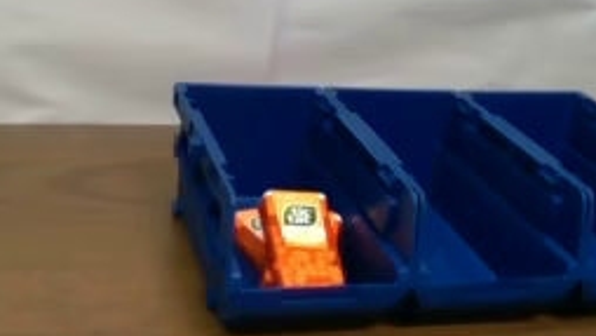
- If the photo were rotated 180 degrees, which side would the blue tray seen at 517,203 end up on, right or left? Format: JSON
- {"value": "left"}
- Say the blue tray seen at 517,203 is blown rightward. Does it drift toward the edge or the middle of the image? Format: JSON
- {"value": "the edge"}
